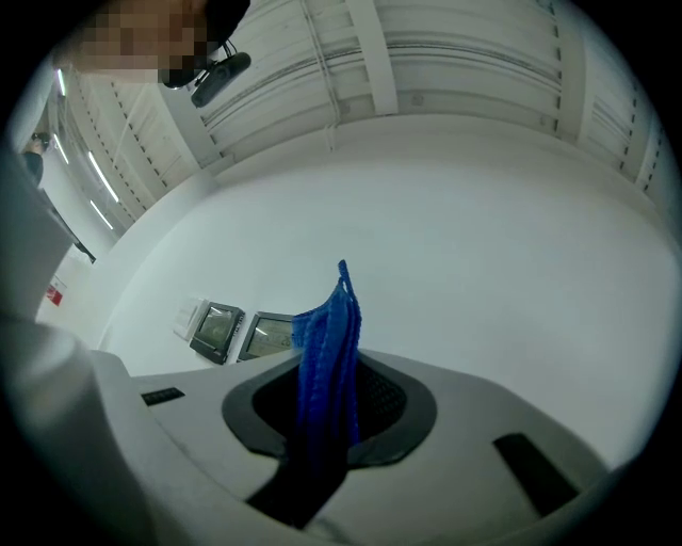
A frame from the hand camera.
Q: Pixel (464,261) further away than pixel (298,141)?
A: no
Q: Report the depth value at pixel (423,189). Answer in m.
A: Depth: 0.298 meters.
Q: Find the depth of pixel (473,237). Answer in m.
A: I'd say 0.188 meters.
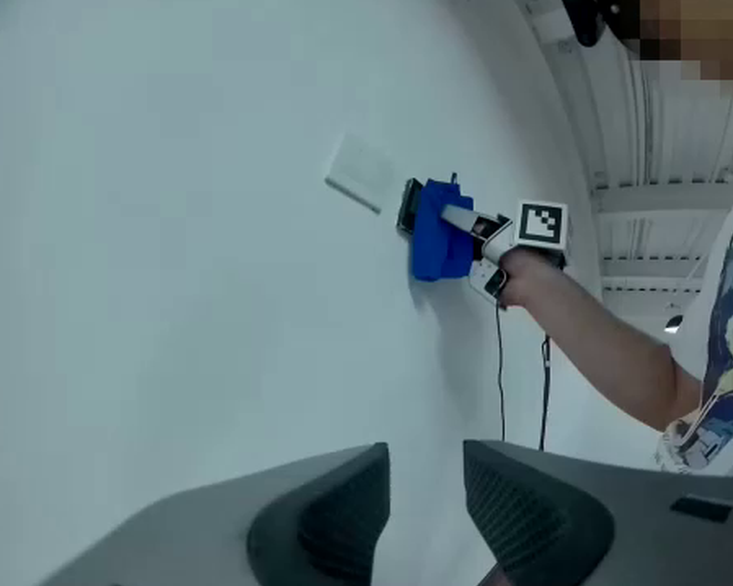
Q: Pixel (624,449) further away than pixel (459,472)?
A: yes
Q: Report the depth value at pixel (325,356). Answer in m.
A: Depth: 0.297 meters.
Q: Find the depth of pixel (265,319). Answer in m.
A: I'd say 0.262 meters.
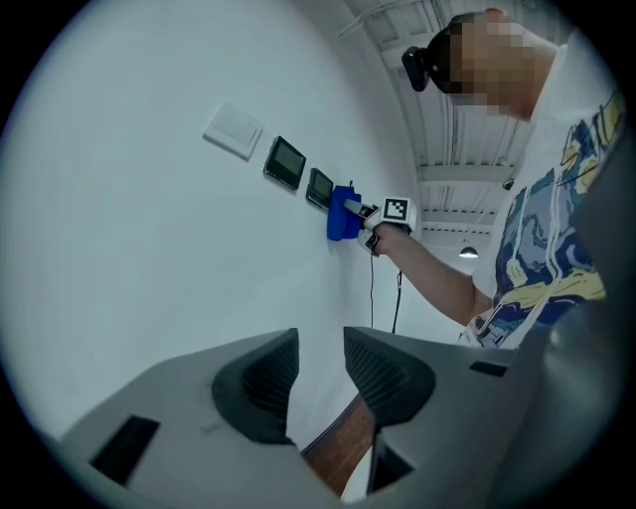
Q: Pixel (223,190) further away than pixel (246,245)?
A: no
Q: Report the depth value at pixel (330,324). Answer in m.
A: Depth: 0.465 meters.
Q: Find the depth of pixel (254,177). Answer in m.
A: I'd say 0.245 meters.
